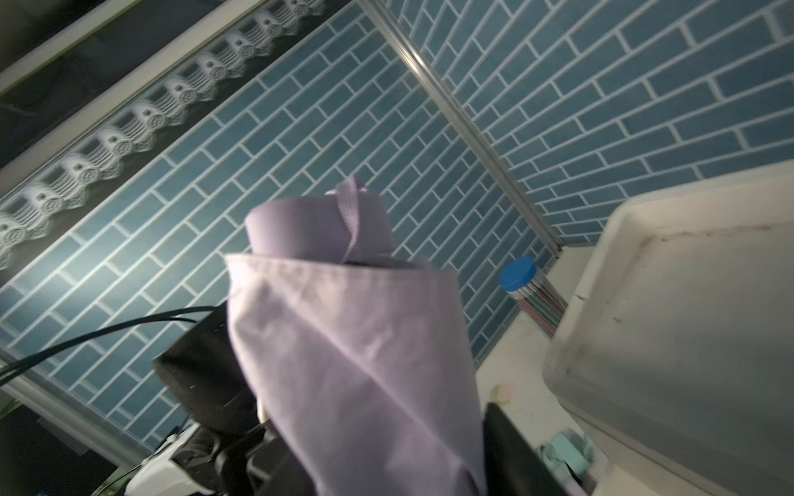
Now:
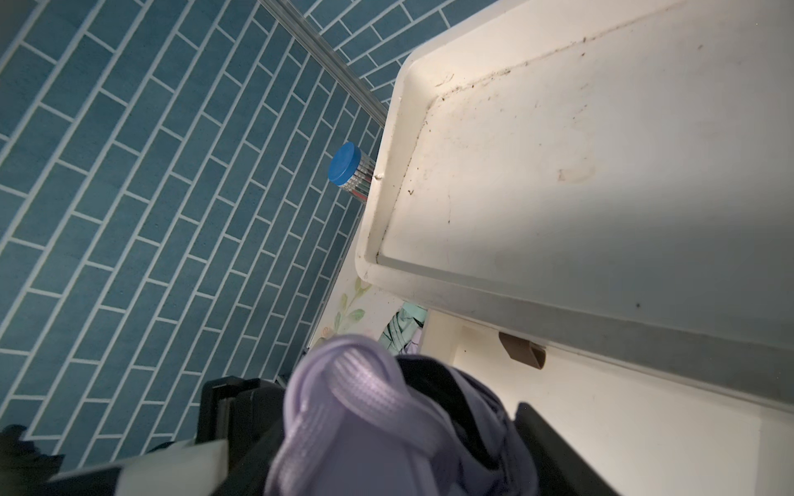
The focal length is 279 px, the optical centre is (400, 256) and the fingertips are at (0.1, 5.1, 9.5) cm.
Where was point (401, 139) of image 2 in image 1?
[611, 268]
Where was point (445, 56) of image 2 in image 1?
[675, 204]
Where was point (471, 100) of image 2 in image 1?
[706, 247]
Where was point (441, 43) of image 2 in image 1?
[674, 194]
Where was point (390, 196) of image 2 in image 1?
[591, 318]
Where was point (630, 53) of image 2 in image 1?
out of view
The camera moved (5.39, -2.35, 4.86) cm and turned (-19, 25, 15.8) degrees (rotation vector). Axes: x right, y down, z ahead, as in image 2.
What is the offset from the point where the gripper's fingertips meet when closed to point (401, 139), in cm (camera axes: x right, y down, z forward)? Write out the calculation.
Same point in image 1: (611, 268)
Lens distortion: small
Without the rotation = (611, 268) rotated by (19, -25, -15.8) degrees = (452, 143)
Shift in x = 452 - 401 = 51 px
Pixels from centre = 452 - 400 = 52 px
Depth = (focal length · move right - pixels from centre · move ahead) / shift = (279 · 5.39 - 52 · 4.86) / 51 = (1503.81 - 252.72) / 51 = 1251.09 / 51 = 24.5 cm
Right of the camera ≈ 0.1 cm
Down from the camera ≈ -9.6 cm
From the fingertips = (right, down, depth) - fingertips = (0.1, -9.6, 24.5) - (0.1, 5.1, 9.5) = (0.0, -14.7, 15.0) cm
If I closed now, would that point be between the fingertips? no
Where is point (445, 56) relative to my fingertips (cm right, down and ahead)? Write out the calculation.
Same point in image 1: (675, 204)
Lens distortion: small
Without the rotation = (675, 204) rotated by (19, -25, -15.8) degrees = (490, 74)
Shift in x = 490 - 445 = 45 px
Pixels from centre = 490 - 400 = 90 px
Depth = (focal length · move right - pixels from centre · move ahead) / shift = (279 · 5.39 - 90 · 4.86) / 45 = (1503.81 - 437.4) / 45 = 1066.41 / 45 = 23.7 cm
Right of the camera ≈ 3.8 cm
Down from the camera ≈ -16.0 cm
From the fingertips = (right, down, depth) - fingertips = (3.8, -16.0, 23.7) - (0.1, 5.1, 9.5) = (3.7, -21.1, 14.2) cm
If I closed now, would that point be between the fingertips? no
